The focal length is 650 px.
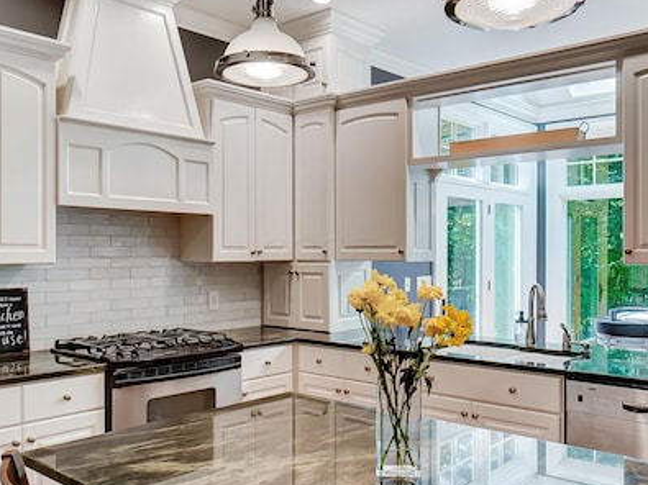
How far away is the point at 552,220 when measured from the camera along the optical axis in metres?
6.98

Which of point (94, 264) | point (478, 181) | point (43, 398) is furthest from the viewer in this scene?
point (478, 181)

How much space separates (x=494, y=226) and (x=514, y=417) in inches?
141

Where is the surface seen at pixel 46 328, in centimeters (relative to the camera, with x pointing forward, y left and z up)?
(354, 147, -46)

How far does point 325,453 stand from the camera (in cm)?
177

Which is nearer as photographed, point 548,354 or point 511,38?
point 548,354

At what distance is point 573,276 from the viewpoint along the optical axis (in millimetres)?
6877

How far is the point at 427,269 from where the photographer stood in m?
5.31

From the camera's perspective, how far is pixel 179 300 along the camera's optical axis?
4178mm

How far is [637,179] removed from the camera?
117 inches

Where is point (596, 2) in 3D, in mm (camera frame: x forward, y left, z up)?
(3942, -1694, 1494)

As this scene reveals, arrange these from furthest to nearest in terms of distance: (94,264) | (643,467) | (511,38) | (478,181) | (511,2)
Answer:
(478,181) → (511,38) → (94,264) → (511,2) → (643,467)

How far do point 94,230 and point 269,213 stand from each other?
1.10 m

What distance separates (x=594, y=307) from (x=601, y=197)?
1165 mm

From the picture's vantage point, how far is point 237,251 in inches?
162

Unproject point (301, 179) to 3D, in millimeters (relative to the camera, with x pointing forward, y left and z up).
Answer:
(4439, 152, 430)

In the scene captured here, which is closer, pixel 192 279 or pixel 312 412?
pixel 312 412

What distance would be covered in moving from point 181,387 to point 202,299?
1087 mm

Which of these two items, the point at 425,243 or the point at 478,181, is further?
the point at 478,181

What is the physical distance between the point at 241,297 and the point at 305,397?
2.17m

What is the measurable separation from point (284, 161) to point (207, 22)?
1030 mm

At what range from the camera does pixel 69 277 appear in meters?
3.65

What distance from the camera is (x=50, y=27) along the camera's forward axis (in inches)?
142
